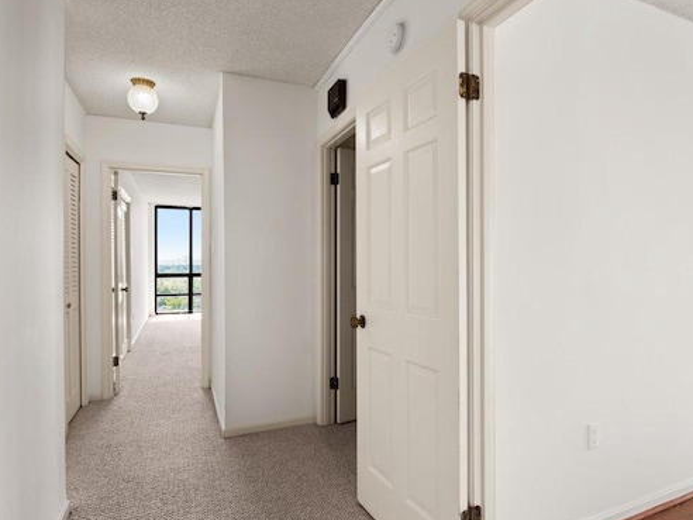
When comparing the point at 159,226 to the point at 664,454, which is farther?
the point at 159,226

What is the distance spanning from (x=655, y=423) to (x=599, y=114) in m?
1.51

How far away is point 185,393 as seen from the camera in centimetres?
422

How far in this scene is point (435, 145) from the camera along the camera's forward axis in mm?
1664

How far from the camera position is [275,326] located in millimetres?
3340

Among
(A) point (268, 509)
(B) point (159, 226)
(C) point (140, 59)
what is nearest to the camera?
(A) point (268, 509)

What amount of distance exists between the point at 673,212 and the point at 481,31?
1.43m

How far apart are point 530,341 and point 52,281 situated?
2059 millimetres

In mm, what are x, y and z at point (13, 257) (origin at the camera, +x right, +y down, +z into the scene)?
(-1097, -9, 1538)

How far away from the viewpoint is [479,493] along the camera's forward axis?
1.56 meters

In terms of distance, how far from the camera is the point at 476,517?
5.10 feet

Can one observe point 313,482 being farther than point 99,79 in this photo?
No

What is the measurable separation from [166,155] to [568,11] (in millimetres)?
3597

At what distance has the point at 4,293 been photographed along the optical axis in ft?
4.79

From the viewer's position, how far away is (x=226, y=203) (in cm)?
321

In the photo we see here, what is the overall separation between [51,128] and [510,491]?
2.47 metres

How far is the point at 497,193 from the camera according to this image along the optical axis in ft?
5.60

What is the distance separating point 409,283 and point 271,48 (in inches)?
73.4

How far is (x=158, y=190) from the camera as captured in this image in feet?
27.9

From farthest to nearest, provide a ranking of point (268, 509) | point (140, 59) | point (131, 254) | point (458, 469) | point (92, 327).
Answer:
point (131, 254) > point (92, 327) > point (140, 59) > point (268, 509) > point (458, 469)

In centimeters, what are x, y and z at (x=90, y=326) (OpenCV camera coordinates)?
(-221, 58, 401)

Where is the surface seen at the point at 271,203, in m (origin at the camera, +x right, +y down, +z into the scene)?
(-0.55, -0.42, 3.33)

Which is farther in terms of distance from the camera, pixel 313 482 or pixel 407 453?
pixel 313 482
